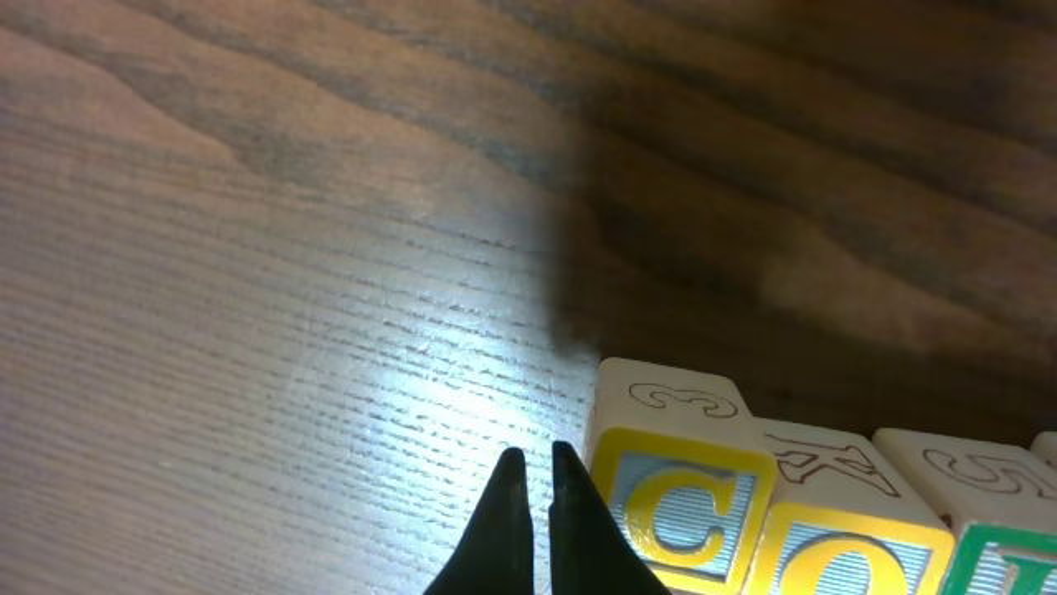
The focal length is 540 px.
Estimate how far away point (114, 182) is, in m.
0.123
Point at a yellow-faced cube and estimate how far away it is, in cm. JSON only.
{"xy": [856, 537], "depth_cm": 8.7}
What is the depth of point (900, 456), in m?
0.104
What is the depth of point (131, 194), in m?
0.123
